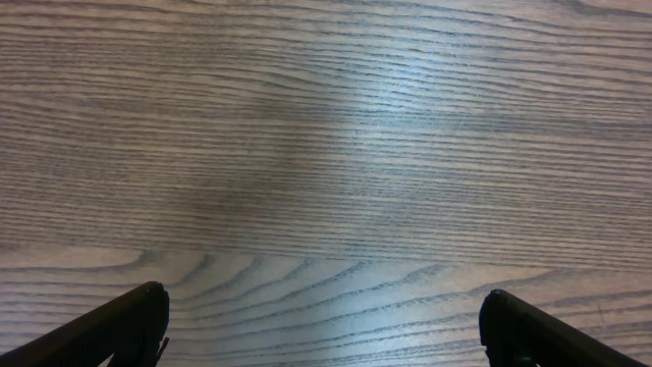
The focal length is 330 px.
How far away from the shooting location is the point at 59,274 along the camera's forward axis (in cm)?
20.5

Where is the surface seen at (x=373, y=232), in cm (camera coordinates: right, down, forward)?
(2.8, 2.9, 20.0)

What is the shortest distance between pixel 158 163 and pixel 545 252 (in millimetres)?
240

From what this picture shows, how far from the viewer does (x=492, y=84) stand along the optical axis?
18.6cm

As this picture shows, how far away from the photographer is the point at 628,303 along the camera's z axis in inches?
8.16

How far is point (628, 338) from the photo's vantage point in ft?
0.69

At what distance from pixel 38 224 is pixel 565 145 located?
320mm

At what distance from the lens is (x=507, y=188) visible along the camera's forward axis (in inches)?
7.70

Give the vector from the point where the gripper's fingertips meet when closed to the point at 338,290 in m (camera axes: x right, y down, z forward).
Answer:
(0.008, 0.032, 0.111)

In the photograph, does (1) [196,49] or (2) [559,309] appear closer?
(1) [196,49]

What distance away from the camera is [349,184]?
196mm

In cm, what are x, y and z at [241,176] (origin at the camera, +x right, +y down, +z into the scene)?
(-5.0, -0.5, 19.5)

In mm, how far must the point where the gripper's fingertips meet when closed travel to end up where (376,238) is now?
110

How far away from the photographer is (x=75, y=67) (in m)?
0.19

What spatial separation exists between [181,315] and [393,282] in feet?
0.45

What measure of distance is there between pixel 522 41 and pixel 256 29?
148 mm

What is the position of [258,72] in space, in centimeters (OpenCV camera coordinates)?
(-3.9, -6.3, 18.6)

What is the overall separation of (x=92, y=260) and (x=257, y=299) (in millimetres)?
105

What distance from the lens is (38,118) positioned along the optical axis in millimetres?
190

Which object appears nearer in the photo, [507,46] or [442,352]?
[507,46]

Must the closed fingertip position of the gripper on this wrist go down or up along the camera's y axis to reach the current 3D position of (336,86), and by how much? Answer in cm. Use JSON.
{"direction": "up", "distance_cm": 8.9}

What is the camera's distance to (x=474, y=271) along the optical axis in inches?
8.04

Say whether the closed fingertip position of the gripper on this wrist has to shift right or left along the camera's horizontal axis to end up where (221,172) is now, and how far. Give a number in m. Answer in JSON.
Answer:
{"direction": "left", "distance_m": 0.061}

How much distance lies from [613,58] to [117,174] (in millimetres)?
293
